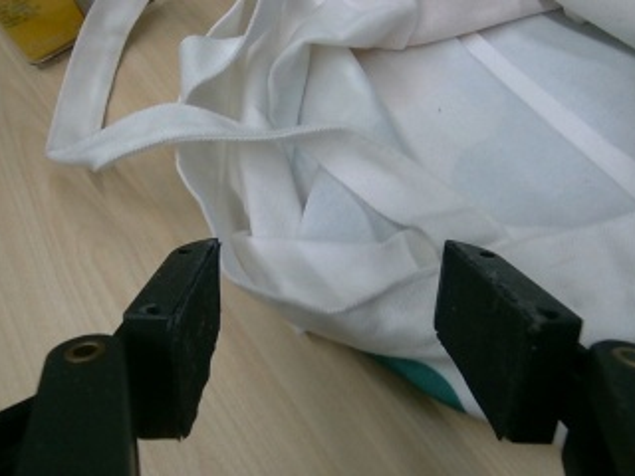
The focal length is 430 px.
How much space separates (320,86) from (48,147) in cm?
13.4

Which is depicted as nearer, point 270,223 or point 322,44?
point 270,223

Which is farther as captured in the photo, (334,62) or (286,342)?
(334,62)

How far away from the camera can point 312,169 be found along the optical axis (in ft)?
0.595

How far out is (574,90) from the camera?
0.707 ft

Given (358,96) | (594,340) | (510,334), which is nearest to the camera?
(510,334)

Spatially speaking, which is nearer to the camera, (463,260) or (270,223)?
(463,260)

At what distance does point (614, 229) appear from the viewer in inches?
5.29

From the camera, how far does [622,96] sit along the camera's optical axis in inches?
8.33

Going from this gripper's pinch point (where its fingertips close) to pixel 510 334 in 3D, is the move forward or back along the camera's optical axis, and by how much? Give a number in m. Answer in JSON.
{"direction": "back", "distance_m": 0.038}

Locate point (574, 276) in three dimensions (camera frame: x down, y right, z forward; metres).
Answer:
(0.012, 0.076, 0.133)

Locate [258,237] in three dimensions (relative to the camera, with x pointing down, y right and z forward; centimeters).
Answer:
(0.0, -2.4, 17.1)

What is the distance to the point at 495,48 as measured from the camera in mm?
229

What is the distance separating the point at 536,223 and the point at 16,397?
0.232 m

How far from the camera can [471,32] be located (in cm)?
23.4

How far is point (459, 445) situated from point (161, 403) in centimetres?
12.5

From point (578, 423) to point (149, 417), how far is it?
0.069m

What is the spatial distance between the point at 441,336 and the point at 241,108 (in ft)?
0.419

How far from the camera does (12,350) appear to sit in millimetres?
179

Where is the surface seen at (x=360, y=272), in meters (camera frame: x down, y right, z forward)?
(0.011, 0.014, 0.142)

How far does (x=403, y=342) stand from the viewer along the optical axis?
0.462 ft

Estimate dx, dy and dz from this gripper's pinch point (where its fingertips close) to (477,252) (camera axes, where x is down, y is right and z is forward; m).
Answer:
(-0.005, 0.033, -0.019)

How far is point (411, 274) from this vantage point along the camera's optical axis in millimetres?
138

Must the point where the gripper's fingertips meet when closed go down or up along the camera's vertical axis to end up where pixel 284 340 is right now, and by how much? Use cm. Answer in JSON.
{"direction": "down", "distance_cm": 3.3}

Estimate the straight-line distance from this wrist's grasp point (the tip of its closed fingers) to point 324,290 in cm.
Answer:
3.1

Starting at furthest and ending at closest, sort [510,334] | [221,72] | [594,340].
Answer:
[221,72], [594,340], [510,334]

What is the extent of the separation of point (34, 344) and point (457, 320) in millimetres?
179
